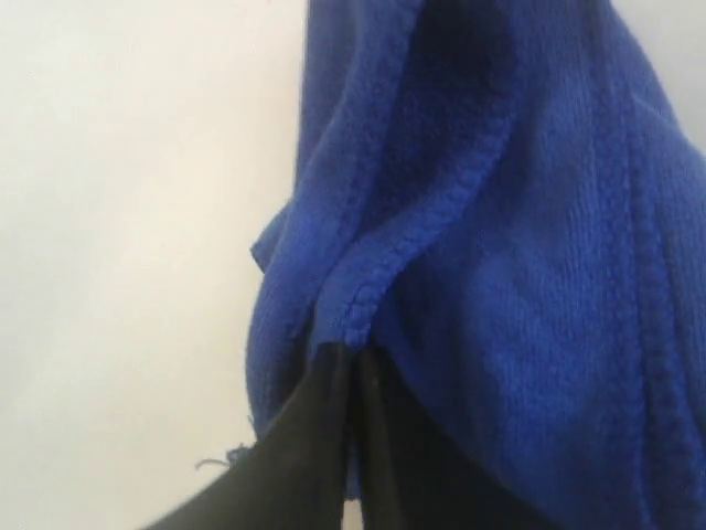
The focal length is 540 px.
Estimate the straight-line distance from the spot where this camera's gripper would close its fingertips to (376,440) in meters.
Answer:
0.040

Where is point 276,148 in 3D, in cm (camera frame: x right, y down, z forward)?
(-3.1, -3.7, 22.6)

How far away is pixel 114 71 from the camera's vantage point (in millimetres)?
313

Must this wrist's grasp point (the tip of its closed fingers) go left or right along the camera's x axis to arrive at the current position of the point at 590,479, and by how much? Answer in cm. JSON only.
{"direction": "right", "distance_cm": 5.7}

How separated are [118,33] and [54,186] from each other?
96 mm

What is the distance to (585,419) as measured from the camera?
0.422ft

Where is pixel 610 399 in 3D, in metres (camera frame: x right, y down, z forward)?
(0.060, 0.038, 0.128)

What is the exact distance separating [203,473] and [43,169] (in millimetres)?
218

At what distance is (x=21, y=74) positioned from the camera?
14.77 inches

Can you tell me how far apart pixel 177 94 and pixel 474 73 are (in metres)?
0.172

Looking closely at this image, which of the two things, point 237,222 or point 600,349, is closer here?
point 600,349

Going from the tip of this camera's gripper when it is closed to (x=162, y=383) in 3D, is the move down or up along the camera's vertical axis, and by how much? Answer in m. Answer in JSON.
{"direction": "down", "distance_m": 0.028}

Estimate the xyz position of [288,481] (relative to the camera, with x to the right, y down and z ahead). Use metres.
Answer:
(-0.008, 0.030, 0.068)

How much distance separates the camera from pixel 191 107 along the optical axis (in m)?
0.266

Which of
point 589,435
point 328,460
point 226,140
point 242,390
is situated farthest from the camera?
point 226,140

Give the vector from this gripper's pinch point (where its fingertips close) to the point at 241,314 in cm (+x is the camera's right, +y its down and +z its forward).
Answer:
(-4.2, -0.2, 9.2)

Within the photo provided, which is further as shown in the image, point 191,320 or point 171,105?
point 171,105

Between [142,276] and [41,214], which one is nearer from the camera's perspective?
[142,276]

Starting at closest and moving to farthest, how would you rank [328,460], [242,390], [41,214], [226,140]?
[328,460] < [242,390] < [226,140] < [41,214]

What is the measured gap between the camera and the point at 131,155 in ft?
0.926

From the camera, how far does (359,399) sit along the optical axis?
98mm

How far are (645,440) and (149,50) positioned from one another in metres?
0.289

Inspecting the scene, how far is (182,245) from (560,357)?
0.169m

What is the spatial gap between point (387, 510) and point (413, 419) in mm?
22

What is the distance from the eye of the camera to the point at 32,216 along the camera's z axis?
0.316 m

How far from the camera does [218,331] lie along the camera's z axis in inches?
8.52

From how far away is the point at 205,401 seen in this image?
0.210m
